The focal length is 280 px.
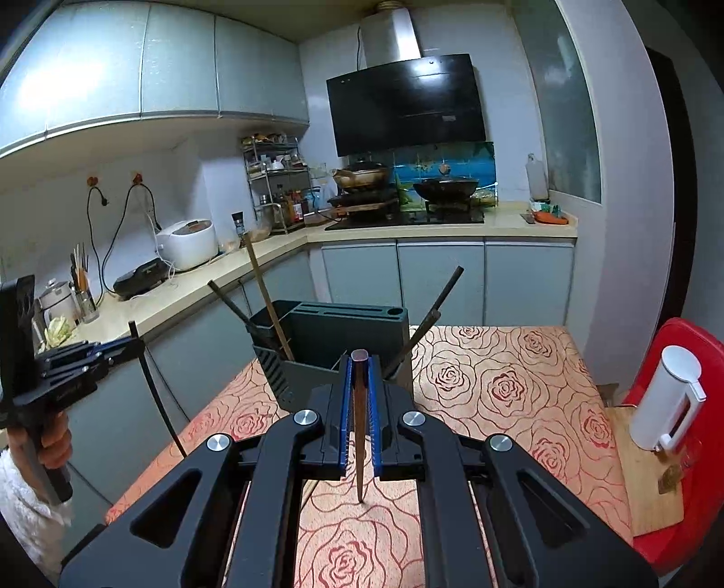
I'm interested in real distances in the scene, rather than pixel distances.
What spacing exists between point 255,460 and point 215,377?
3.052 feet

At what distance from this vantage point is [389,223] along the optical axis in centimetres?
121.6

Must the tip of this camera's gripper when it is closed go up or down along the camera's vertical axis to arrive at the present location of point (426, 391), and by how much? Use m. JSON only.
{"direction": "down", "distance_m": 0.112}

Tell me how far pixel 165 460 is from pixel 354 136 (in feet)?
5.37

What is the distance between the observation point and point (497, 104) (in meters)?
1.12

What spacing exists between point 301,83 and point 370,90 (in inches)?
22.11

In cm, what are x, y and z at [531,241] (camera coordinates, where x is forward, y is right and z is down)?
(90.9, 66.0, -21.1)

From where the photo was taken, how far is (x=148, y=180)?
3.435ft

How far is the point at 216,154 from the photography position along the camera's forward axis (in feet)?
3.83

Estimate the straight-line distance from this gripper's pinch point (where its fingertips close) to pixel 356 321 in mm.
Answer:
197

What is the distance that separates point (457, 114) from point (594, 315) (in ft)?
3.75

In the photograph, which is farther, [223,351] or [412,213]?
[412,213]

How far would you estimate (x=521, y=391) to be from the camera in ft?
1.18

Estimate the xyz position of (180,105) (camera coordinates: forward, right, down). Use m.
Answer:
(0.754, -0.733, -0.781)

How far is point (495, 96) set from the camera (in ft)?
3.60

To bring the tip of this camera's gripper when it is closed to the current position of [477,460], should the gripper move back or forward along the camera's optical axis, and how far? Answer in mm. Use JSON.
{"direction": "back", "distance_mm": 68}

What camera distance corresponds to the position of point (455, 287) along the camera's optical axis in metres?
1.12

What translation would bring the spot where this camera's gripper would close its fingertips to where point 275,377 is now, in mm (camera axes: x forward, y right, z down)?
(252, -124, 81)

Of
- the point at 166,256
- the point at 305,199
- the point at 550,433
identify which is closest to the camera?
the point at 550,433

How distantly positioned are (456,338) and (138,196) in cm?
152.5

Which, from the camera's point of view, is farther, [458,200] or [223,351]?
[458,200]

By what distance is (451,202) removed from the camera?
121.0 centimetres

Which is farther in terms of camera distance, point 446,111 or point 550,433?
point 446,111

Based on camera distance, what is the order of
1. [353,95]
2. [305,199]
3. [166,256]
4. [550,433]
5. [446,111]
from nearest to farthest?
[550,433] < [166,256] < [446,111] < [353,95] < [305,199]

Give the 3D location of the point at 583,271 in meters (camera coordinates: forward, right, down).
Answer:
(0.756, 0.801, -0.092)

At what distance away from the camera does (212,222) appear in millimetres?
1215

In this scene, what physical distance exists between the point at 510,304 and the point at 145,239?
5.741 ft
